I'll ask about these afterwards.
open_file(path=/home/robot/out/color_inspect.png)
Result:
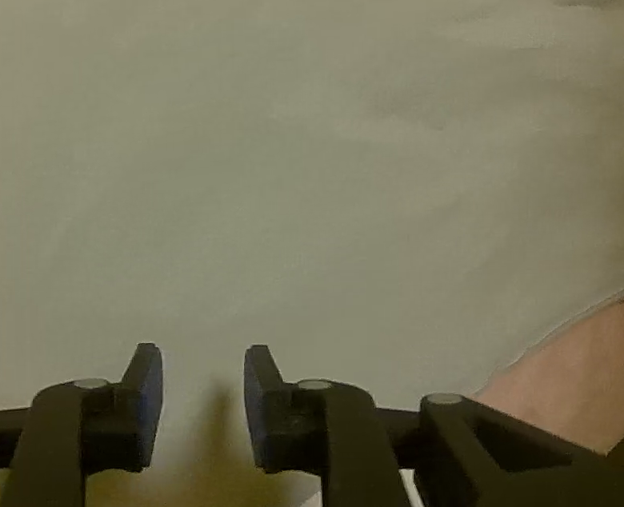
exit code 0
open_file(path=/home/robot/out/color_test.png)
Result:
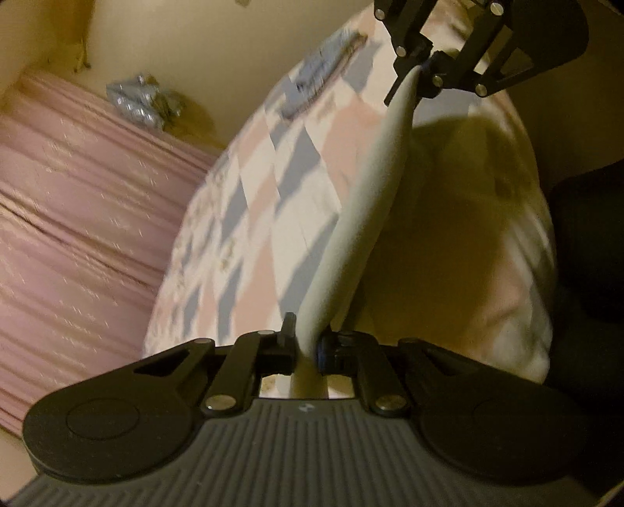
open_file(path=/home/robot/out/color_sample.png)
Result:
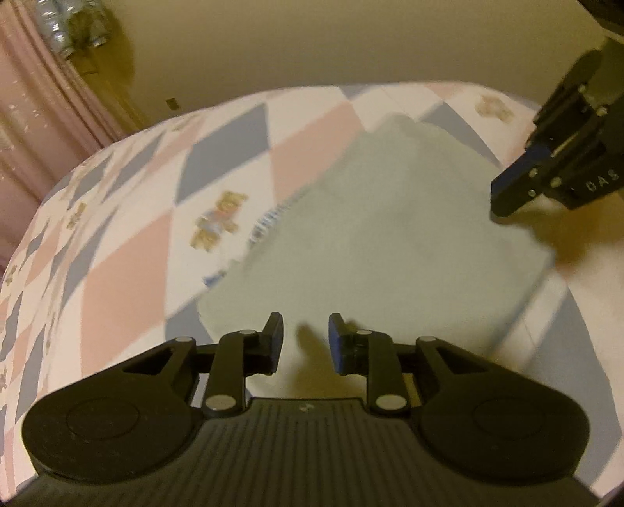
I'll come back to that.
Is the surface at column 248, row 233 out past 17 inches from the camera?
No.
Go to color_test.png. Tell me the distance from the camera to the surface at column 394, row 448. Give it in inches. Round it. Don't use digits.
Two inches.
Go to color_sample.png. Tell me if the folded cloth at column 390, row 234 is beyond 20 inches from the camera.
No.
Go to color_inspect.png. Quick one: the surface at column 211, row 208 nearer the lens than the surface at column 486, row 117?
Yes.
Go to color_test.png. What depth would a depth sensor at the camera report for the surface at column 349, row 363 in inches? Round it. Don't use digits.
Four inches.
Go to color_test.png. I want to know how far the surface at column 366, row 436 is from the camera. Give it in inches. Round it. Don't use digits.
Two inches.
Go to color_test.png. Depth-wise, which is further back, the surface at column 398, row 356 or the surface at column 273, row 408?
The surface at column 398, row 356.
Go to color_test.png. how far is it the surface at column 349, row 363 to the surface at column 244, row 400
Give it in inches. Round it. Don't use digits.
Two inches.
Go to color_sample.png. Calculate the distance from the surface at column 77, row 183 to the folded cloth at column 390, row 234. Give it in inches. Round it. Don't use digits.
Thirty-eight inches.
